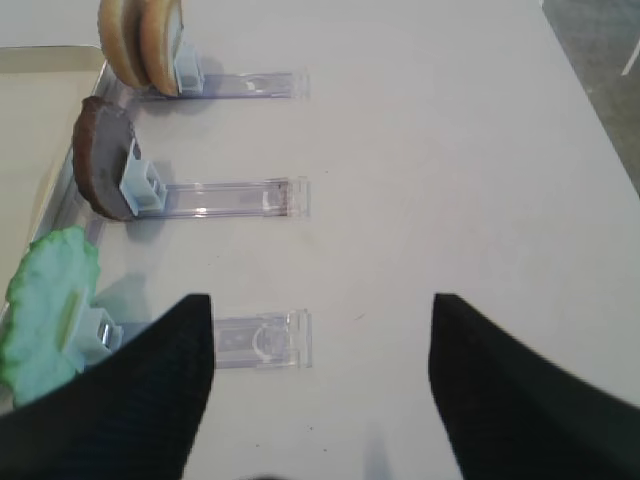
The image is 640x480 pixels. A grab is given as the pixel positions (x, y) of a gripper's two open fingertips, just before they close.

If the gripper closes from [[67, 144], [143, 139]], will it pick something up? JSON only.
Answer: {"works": true}

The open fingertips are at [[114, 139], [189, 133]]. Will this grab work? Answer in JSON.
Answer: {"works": false, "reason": "finger_hits_object"}

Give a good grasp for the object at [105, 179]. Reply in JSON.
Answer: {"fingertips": [[63, 144], [146, 149]]}

